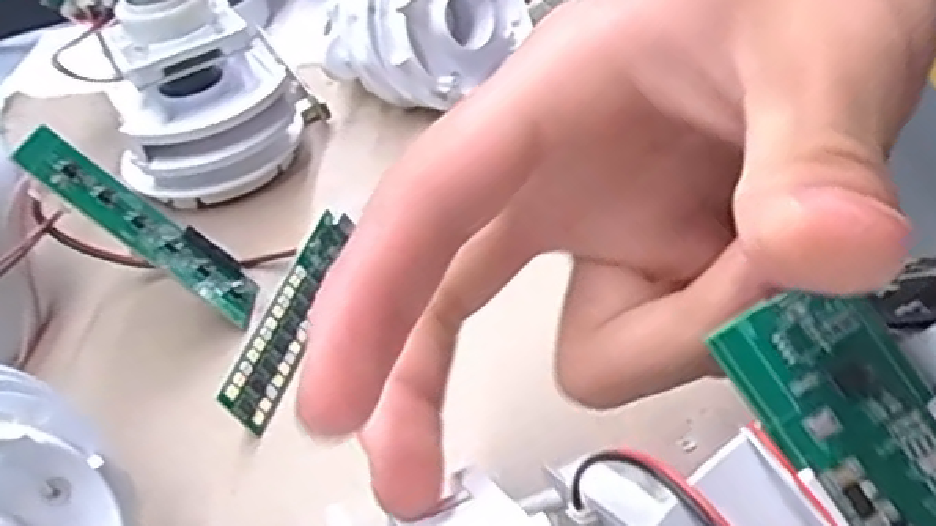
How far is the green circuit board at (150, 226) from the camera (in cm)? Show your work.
Endpoints: (23, 140), (255, 305)
True span ≈ 8.5 cm
Span in pixels = √((255 - 23)² + (305 - 140)²) = 285 px
Focal length ≈ 900 px
Depth = focal length · true span / span in pixels = 900 · 8.5 / 285 = 26.8 cm
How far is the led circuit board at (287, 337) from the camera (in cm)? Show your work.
Endpoints: (347, 216), (237, 420)
True span ≈ 6.9 cm
Span in pixels = √((347 - 237)² + (420 - 216)²) = 232 px
Depth = focal length · true span / span in pixels = 900 · 6.9 / 232 = 26.8 cm
